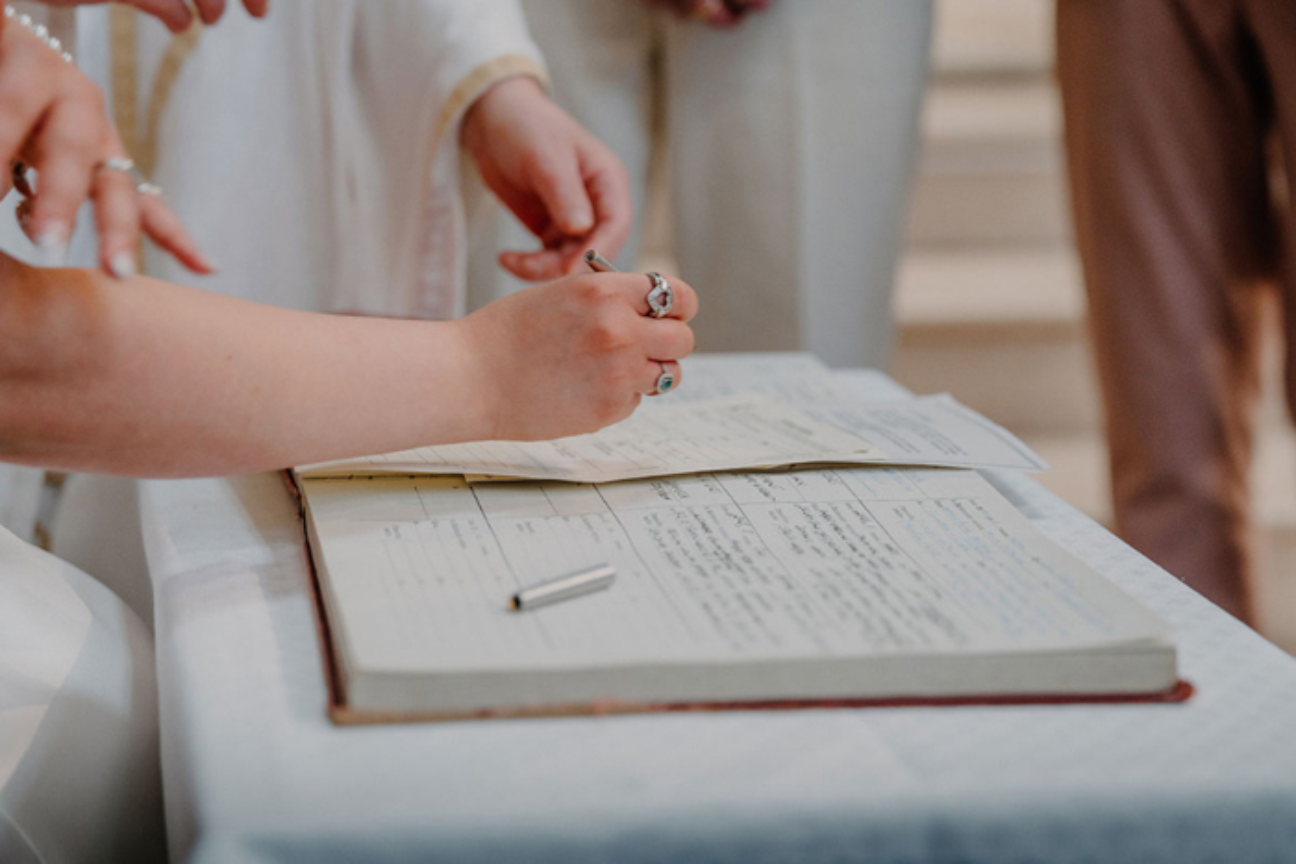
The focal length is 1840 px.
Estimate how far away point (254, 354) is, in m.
0.78
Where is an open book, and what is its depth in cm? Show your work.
Position in the image: (719, 570)
Opposite edges: (319, 563), (1163, 629)
Size in pixels = sqrt((1163 - 319)^2 + (629 - 563)^2) = 847 px
Physical size: about 35.0 cm
Depth = focal length * physical size / size in pixels = 1840 * 35.0 / 847 = 76.0 cm
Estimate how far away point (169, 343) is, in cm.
75.2
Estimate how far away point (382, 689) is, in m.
0.68
